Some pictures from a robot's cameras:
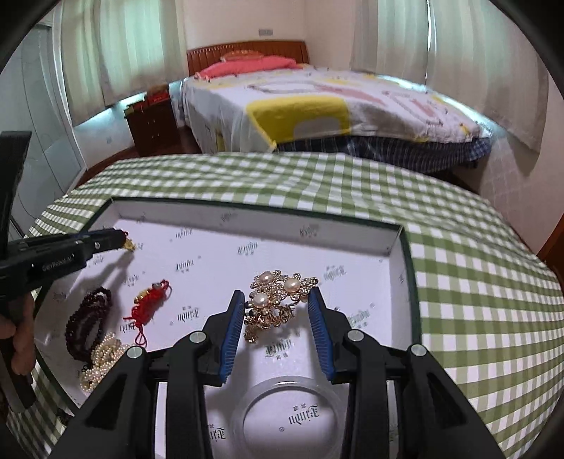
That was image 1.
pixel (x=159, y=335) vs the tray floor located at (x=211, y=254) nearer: Pixel (x=159, y=335).
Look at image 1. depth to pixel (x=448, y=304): 0.136m.
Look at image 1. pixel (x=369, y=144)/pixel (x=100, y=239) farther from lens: Pixel (x=369, y=144).
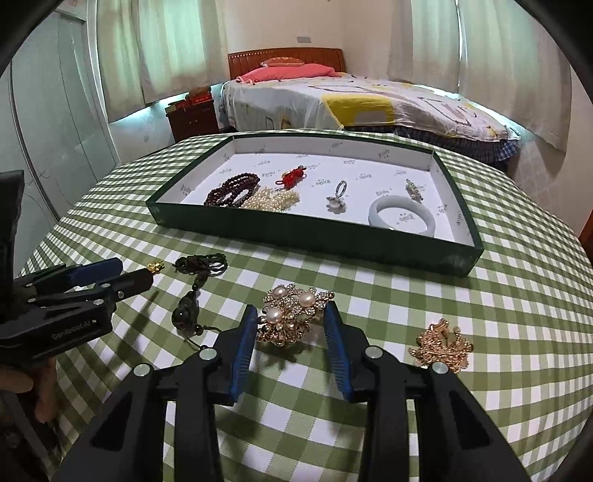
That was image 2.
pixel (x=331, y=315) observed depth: 0.102m.
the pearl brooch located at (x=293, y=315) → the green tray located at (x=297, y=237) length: 0.077m.
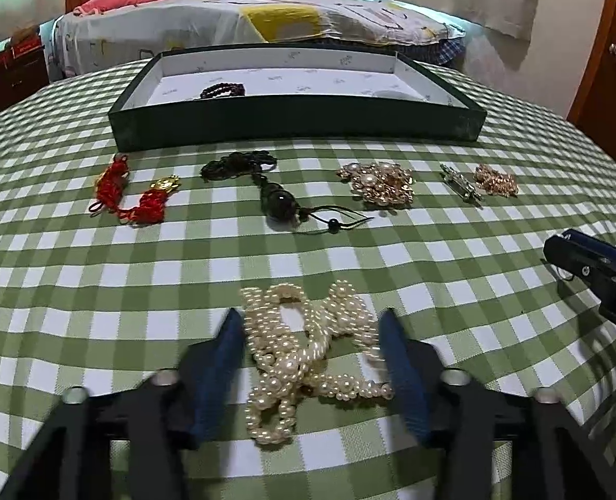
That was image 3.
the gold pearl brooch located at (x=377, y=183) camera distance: 0.187m.
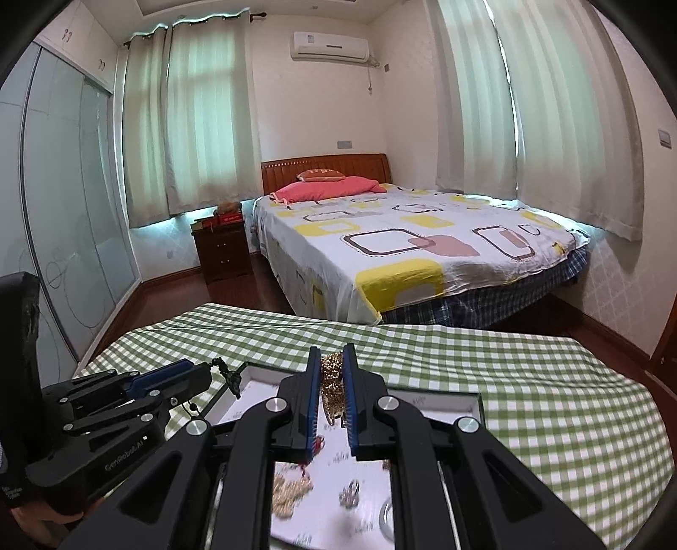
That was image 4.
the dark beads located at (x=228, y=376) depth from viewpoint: 0.183m.
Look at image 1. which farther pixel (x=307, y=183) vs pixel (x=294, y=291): Pixel (x=307, y=183).
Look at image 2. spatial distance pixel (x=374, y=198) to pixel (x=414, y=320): 0.145m.
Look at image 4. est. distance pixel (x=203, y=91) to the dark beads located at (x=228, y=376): 2.588m.
